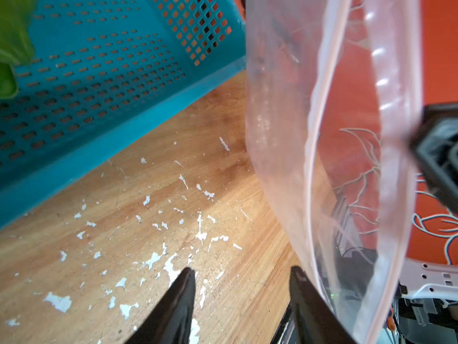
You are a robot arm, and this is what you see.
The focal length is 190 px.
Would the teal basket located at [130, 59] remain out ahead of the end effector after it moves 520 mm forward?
No

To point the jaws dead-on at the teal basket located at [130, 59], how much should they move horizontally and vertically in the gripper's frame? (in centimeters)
14.4 cm left; 9.1 cm up

